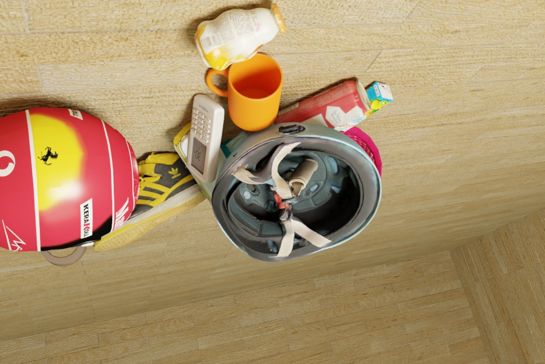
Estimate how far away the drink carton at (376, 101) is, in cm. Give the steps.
Edges: (335, 127), (390, 91)
Actual size ≈ 12.2 cm
Size in pixels = √((390 − 335)² + (127 − 91)²) = 66 px
Focal length ≈ 520 px
Distance from the camera = focal length × actual size / size in pixels = 520 × 12.2 / 66 = 96.1 cm
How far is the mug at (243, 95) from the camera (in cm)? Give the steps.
Edges: (256, 53), (256, 131)
Actual size ≈ 11.5 cm
Size in pixels = 131 − 53 = 78 px
Distance from the camera = focal length × actual size / size in pixels = 520 × 11.5 / 78 = 76.7 cm
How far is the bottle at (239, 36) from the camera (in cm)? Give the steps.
Edges: (198, 51), (282, 15)
Actual size ≈ 11.2 cm
Size in pixels = √((282 − 198)² + (51 − 15)²) = 91 px
Distance from the camera = focal length × actual size / size in pixels = 520 × 11.2 / 91 = 64.0 cm
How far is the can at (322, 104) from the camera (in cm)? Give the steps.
Edges: (274, 123), (361, 84)
Actual size ≈ 16.6 cm
Size in pixels = √((361 − 274)² + (123 − 84)²) = 95 px
Distance from the camera = focal length × actual size / size in pixels = 520 × 16.6 / 95 = 90.9 cm
